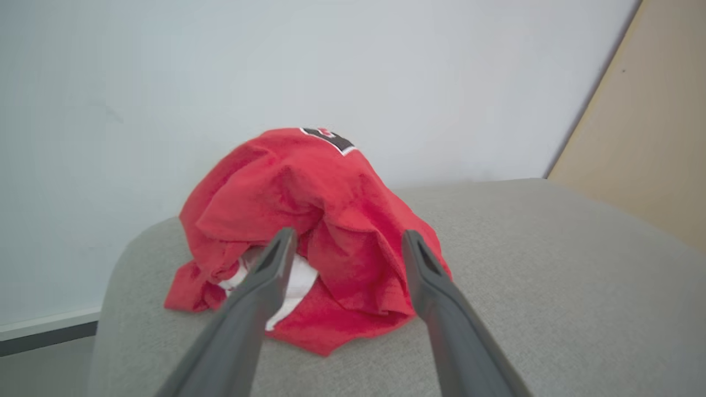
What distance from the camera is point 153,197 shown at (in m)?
0.429

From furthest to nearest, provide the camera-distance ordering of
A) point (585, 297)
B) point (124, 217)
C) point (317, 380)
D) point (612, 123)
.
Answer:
point (612, 123) → point (124, 217) → point (585, 297) → point (317, 380)

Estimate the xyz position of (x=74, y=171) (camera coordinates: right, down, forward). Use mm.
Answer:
(-388, -67, 359)

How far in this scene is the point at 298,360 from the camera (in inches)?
7.70

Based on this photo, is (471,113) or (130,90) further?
(471,113)

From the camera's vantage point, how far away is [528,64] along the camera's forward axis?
2.149 ft

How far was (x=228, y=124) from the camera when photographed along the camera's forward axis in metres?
0.425

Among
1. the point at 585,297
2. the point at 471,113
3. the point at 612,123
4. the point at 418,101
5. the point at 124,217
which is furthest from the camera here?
the point at 612,123

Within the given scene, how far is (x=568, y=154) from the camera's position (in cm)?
88.4

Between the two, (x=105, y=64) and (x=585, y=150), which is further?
(x=585, y=150)

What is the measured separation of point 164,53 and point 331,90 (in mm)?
248

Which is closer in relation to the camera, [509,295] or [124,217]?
[509,295]

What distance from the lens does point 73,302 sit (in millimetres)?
452

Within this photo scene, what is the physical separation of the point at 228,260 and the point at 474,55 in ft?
2.100

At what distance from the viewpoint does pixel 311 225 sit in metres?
0.167

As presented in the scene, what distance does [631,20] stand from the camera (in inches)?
29.27

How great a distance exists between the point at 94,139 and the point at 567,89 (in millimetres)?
1138

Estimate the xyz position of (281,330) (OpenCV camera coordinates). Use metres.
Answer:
(-0.049, 0.078, 0.187)

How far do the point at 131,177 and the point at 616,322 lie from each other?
644 mm

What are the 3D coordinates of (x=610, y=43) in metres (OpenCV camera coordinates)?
(0.791, -0.537, 0.763)

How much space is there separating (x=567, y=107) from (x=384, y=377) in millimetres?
1050

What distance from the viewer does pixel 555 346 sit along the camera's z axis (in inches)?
8.94

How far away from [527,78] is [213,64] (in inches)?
28.81
